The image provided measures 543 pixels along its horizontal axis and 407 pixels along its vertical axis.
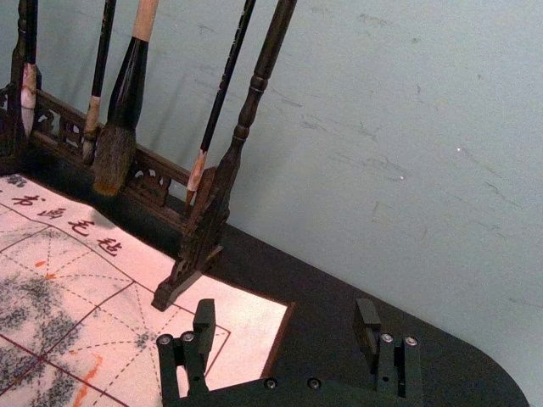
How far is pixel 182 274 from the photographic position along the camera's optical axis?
29.7 centimetres

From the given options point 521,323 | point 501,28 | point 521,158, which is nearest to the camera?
point 501,28

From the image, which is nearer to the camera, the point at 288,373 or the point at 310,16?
the point at 288,373

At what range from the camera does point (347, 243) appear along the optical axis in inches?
16.19

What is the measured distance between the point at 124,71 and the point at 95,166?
0.291 feet

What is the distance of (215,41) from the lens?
387 millimetres

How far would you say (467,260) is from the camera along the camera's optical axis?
1.241 feet

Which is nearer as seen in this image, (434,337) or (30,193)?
(30,193)

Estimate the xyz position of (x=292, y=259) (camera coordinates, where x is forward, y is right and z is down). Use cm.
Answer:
(42.7, 2.9, 7.2)

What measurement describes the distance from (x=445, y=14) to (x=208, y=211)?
0.291m

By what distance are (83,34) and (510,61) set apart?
495 mm

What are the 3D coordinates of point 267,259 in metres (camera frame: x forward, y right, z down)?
(0.409, -0.002, 0.069)

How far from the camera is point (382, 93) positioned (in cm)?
35.2

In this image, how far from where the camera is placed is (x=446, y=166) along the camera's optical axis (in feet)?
1.164

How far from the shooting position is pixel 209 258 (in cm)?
33.8

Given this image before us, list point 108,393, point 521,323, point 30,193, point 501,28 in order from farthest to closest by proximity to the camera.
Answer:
point 521,323
point 30,193
point 501,28
point 108,393

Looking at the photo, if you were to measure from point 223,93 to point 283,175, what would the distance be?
0.560 ft

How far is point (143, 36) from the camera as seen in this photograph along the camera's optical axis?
0.258m

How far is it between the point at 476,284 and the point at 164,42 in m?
0.469

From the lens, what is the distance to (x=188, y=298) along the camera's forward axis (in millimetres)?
309

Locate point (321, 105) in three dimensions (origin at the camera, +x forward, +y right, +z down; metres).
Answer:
(0.373, 0.059, -0.110)

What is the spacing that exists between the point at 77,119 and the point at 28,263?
143mm

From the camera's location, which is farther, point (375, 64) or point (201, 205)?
point (375, 64)
